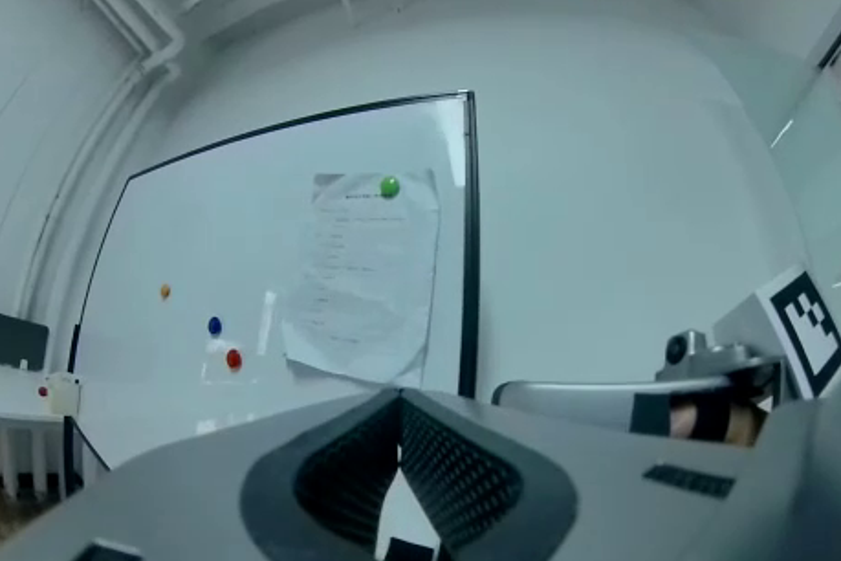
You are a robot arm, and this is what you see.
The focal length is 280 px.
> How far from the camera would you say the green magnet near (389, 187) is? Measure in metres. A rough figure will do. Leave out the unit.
0.41
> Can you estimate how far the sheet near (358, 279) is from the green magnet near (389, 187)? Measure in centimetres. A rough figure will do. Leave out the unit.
15
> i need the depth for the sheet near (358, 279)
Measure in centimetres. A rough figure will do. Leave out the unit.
38
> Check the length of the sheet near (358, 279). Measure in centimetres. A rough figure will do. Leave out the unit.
30
